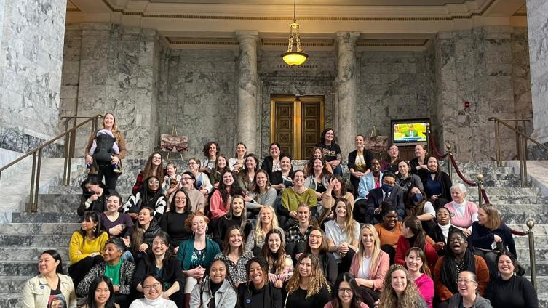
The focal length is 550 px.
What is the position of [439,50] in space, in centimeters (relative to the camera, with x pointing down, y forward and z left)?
(-304, 1594, -485)

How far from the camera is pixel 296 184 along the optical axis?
22.7 ft

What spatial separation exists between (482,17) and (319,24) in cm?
464

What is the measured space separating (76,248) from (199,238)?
1.26 m

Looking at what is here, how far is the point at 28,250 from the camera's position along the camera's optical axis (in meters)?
6.52

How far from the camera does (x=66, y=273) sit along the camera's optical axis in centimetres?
610

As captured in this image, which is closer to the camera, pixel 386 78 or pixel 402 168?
pixel 402 168

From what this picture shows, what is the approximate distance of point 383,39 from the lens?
17102mm

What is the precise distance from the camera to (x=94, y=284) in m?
4.83

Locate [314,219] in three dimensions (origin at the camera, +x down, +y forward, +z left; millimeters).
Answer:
(748, 6287, -465)

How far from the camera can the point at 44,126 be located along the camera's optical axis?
978 cm

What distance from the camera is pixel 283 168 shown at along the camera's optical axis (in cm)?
807

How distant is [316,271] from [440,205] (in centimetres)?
260

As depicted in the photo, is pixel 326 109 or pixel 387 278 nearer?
pixel 387 278

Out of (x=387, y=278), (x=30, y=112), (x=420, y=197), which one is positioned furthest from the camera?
(x=30, y=112)

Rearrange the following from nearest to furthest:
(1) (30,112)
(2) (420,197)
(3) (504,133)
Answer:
(2) (420,197) < (1) (30,112) < (3) (504,133)

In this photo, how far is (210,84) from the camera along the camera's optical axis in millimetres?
17766

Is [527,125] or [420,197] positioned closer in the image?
[420,197]

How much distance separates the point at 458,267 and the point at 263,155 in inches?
502

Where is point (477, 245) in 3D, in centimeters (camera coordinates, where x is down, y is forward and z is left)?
(95, 567, -211)

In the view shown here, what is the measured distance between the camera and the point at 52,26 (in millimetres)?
10102

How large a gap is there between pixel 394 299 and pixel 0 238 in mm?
4829

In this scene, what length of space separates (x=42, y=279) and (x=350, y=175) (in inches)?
206
